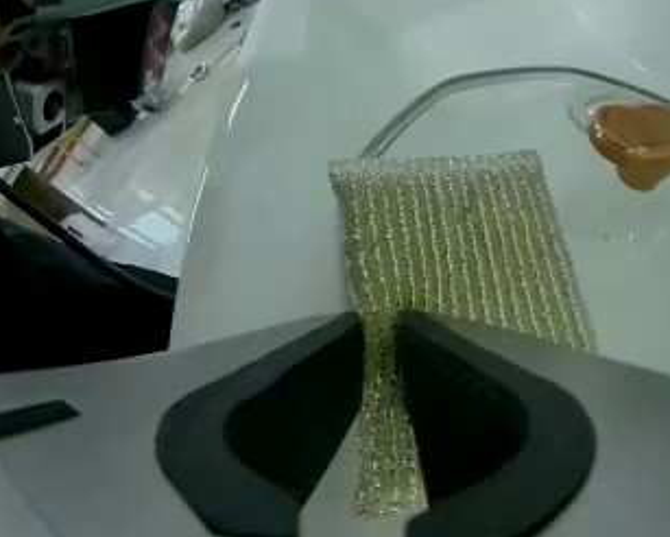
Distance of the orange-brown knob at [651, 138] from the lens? 9.9 cm
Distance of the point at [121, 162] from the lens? 272.6 cm
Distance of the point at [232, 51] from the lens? 263.9 cm
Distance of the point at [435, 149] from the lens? 30.7 cm
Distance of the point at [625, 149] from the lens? 10.4 cm
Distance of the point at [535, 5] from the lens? 27.9 cm
